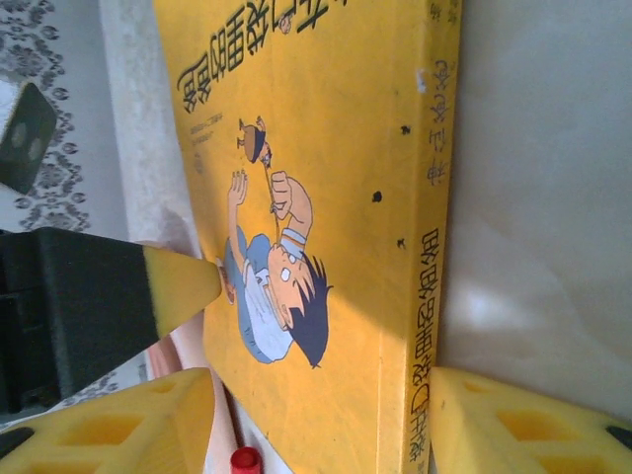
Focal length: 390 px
Operator: Who's farther from the camera here, point (96,47) or point (135,25)?
Robot: point (96,47)
Operator: Estimate the distance that separates point (135,25) and point (318,456). Use millimetres.
Robot: 303 mm
Operator: How far into the scene is point (394,295), counting from the camera in millimetres?
Robot: 86 mm
